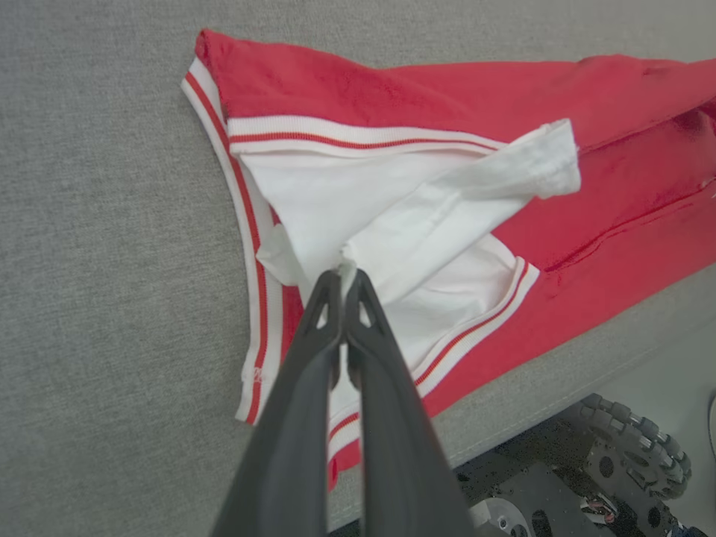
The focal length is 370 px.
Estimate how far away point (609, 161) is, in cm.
25.0
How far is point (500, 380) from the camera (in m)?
0.209
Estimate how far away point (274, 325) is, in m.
0.164
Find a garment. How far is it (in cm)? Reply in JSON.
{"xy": [312, 118], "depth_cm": 17.3}
